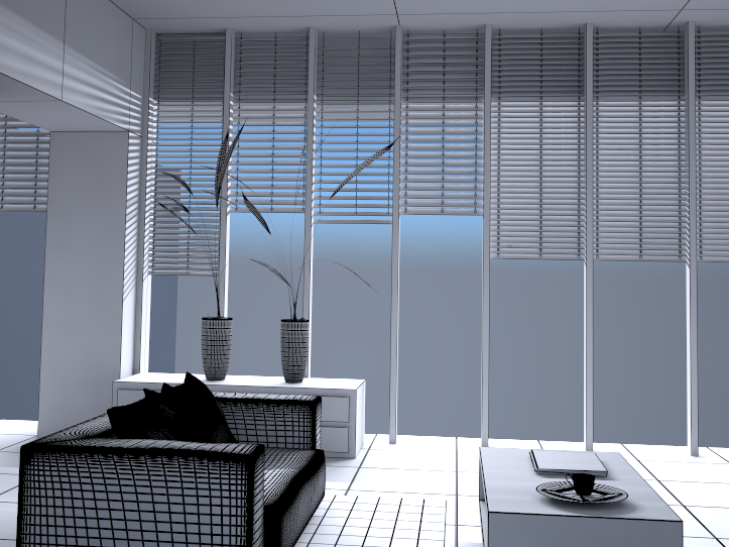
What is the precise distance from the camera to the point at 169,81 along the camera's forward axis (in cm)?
679

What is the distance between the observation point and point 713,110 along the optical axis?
6.37m

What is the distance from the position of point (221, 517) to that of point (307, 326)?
302 cm

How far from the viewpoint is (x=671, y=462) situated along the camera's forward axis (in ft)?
19.7

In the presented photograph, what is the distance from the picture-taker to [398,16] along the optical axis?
6.27m

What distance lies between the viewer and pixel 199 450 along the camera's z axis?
10.7ft

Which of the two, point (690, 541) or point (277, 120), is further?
point (277, 120)

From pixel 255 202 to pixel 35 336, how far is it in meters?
9.22

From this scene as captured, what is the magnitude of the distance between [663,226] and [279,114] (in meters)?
2.95

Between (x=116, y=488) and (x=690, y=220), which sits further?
(x=690, y=220)

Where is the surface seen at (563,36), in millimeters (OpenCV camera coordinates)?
(1466, -1745, 6478)

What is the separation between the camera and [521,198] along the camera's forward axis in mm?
6505

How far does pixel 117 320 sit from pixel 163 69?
1974 millimetres

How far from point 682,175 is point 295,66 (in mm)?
3014

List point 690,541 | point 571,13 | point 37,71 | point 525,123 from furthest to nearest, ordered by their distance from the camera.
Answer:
point 525,123
point 571,13
point 37,71
point 690,541

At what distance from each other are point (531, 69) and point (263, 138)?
2.07m

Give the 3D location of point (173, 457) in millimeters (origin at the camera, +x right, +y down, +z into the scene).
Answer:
(-689, 662, 3250)

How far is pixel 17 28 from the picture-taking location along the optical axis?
15.5 feet

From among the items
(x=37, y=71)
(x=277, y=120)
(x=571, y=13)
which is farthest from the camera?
(x=277, y=120)

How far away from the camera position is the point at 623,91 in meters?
6.46

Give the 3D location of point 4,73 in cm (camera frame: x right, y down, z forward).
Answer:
(-191, -106, 462)

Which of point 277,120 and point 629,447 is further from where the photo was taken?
point 277,120

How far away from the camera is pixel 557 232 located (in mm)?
6511
